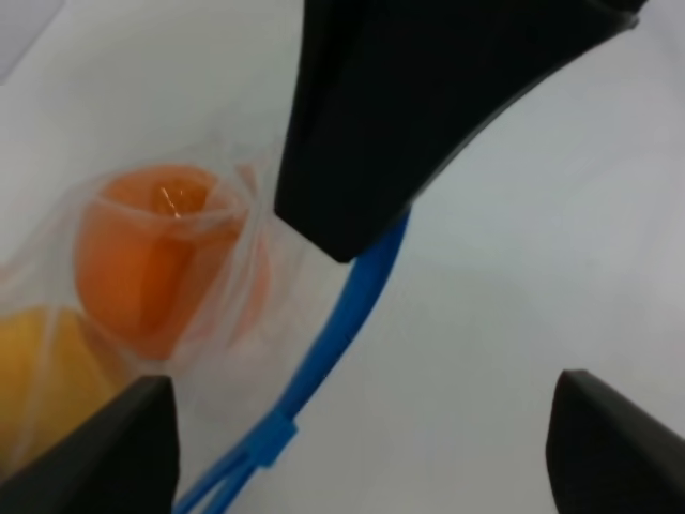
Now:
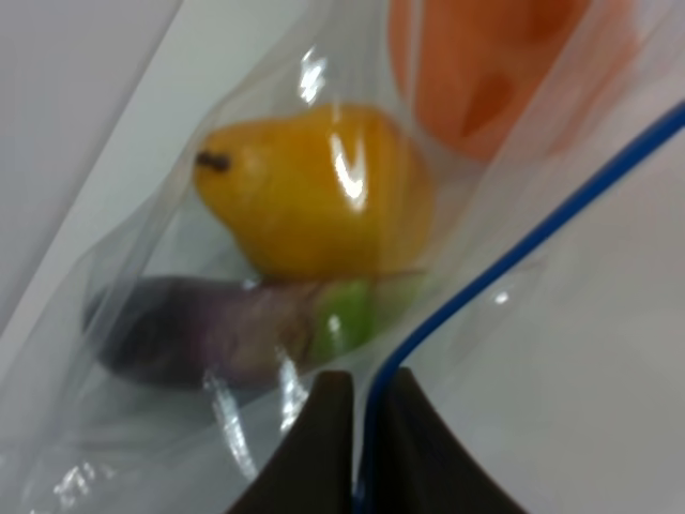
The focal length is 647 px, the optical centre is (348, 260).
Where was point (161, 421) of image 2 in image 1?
out of view
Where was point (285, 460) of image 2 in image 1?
on the gripper
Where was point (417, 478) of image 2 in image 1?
on the gripper
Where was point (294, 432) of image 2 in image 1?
on the gripper
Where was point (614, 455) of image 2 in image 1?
out of view
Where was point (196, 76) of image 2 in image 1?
out of view
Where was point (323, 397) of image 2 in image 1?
on the gripper
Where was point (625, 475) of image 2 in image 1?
out of view
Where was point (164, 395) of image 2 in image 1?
out of view
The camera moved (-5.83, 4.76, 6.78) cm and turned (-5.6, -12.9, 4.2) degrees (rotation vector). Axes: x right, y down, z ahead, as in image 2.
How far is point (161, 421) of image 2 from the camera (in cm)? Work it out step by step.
In image 1: out of view, so can't triangulate
Depth by eye: about 27.1 cm
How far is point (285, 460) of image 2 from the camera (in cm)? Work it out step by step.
In image 1: it moves with the camera, so can't triangulate
Depth by eye: about 9.0 cm
